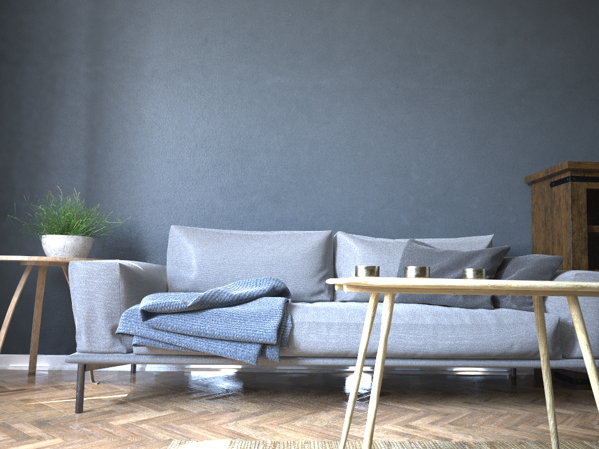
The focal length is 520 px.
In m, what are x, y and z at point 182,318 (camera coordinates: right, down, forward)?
(-0.45, 0.33, 2.00)

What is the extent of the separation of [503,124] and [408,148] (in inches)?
24.2

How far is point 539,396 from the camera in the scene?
2.47m

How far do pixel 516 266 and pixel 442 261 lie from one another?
1.09ft

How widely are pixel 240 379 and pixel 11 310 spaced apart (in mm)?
1143

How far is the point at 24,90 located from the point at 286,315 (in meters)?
2.13

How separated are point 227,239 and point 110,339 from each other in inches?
32.4

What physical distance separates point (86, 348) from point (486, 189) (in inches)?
92.9

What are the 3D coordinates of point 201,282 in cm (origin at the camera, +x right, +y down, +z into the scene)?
(-49, 25, 258)

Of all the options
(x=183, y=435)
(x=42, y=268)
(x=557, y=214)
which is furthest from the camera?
(x=557, y=214)

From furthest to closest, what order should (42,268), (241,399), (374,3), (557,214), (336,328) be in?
(374,3)
(557,214)
(42,268)
(241,399)
(336,328)

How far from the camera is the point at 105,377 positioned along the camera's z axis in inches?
106

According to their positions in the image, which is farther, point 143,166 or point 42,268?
point 143,166

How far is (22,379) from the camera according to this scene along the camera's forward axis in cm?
261

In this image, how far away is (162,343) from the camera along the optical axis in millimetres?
1960

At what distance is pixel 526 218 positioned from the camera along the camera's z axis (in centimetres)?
312

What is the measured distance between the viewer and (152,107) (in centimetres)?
304

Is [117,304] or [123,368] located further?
[123,368]

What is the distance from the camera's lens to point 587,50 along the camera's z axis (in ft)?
10.6

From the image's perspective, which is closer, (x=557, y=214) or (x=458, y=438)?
(x=458, y=438)

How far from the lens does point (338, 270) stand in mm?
2756

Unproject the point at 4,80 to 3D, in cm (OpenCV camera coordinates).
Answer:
(-170, -88, 300)

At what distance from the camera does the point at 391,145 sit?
3.11 metres
